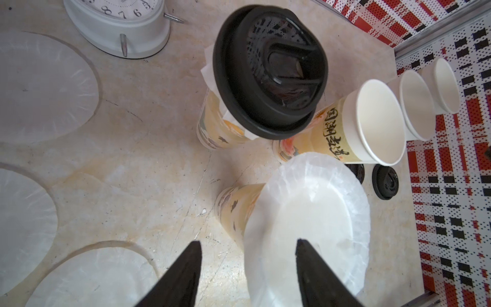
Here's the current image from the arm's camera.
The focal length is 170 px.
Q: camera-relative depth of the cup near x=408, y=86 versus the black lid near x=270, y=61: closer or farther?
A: farther
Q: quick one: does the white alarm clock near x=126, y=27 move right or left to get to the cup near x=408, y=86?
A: right
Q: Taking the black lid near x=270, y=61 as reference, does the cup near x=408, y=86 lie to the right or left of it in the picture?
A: right
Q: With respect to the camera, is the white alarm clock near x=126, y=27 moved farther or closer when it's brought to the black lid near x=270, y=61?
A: closer
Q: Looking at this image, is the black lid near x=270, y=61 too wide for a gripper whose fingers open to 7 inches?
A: nope
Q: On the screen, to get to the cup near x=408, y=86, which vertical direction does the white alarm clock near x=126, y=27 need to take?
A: down
